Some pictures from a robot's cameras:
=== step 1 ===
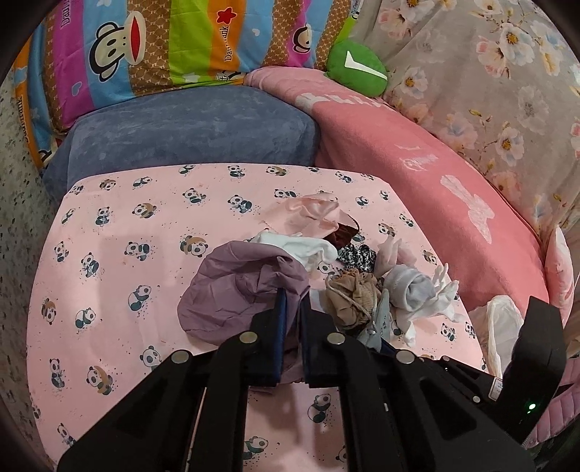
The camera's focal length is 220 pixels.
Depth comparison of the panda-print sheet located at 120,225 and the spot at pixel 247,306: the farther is the panda-print sheet located at 120,225.
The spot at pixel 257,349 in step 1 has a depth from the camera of 7 cm.
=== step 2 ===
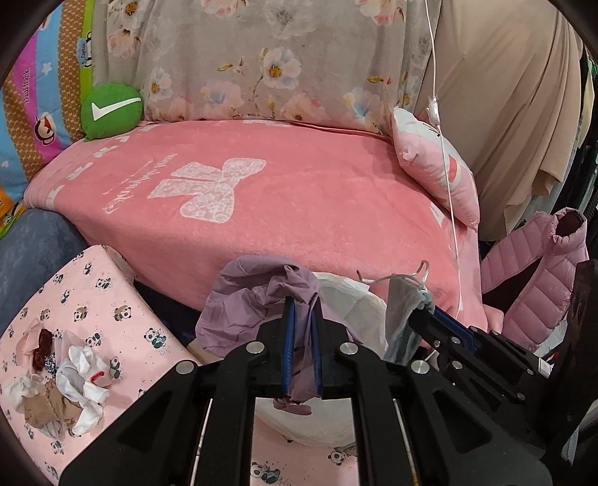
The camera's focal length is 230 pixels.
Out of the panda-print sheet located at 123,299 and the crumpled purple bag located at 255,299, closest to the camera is the crumpled purple bag.
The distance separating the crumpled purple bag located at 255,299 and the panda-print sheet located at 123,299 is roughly 30 cm.
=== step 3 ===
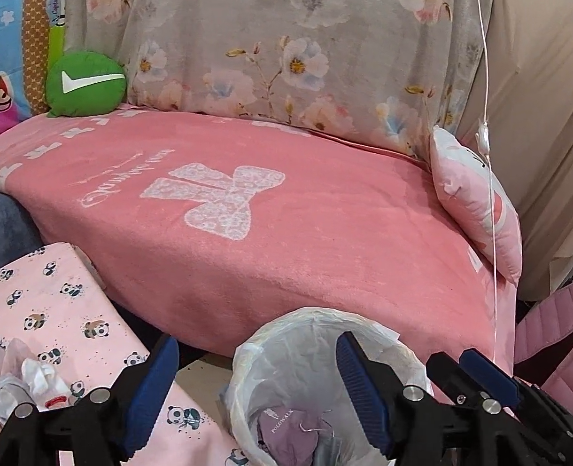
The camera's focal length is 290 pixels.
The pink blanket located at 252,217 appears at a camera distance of 47 cm.
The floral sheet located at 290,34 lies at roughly 73 cm from the camera.
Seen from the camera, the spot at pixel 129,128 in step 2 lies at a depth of 74 cm.
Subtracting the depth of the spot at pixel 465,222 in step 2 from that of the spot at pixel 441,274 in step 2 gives -23 cm.
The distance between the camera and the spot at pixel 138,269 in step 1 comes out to 20 cm.
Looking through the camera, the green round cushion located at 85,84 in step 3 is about 79 cm away.
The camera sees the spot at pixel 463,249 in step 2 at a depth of 63 cm.
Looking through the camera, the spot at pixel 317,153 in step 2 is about 63 cm away.
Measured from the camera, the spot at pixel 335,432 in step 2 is 19 cm away.
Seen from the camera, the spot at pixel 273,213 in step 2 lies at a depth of 42 cm.
